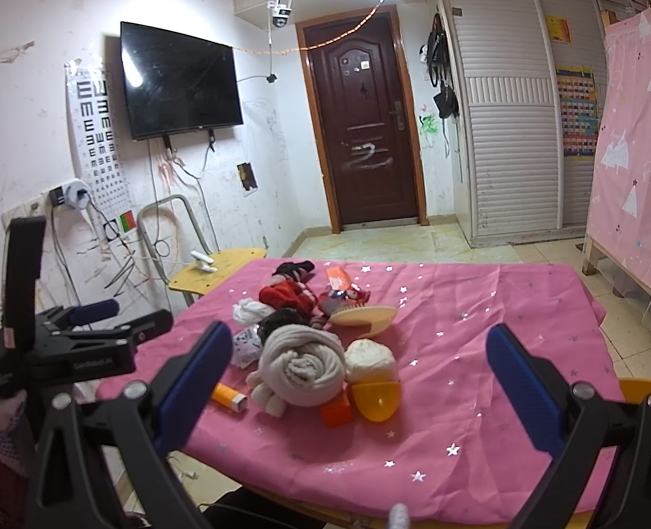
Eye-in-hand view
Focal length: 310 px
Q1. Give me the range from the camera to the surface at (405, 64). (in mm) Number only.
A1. 2101

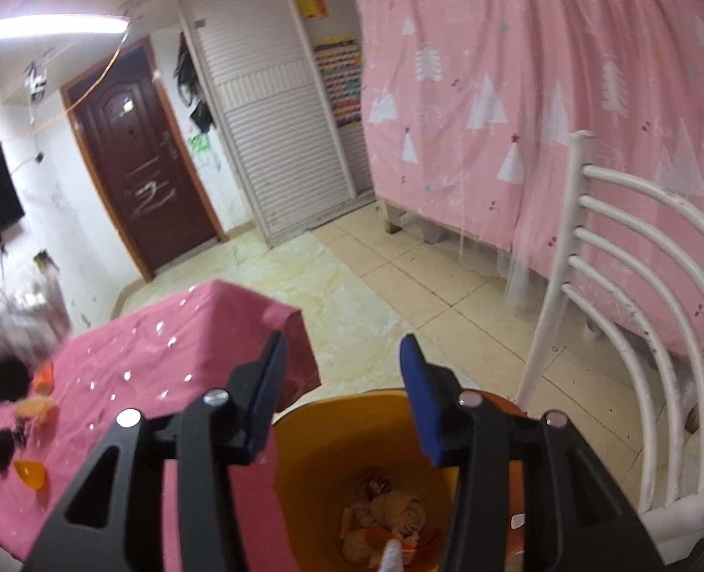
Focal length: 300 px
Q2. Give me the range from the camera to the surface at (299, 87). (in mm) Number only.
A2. 1692

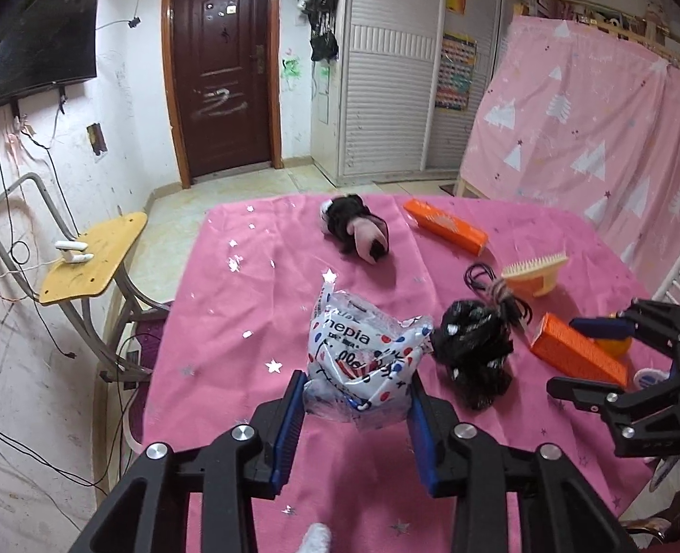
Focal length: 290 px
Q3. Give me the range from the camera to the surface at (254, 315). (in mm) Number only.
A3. 200

